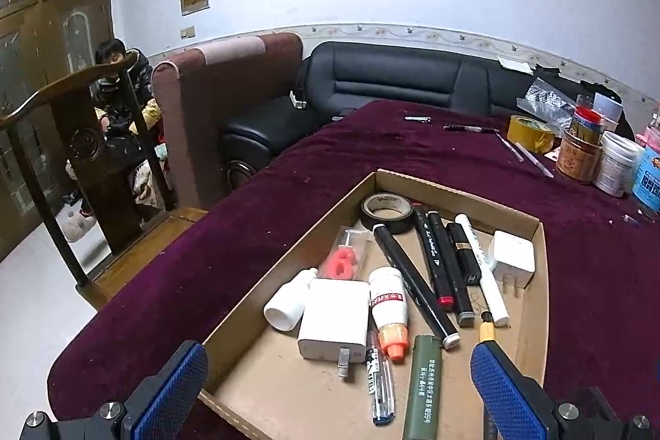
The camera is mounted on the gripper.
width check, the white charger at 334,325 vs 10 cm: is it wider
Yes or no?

no

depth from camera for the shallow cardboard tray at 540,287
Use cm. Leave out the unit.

22.6

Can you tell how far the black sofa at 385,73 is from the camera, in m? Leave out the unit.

1.366

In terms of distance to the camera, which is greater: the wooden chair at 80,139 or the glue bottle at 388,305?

wooden chair

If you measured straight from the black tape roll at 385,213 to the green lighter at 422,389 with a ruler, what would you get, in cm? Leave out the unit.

21.0

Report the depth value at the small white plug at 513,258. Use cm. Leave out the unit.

25.9

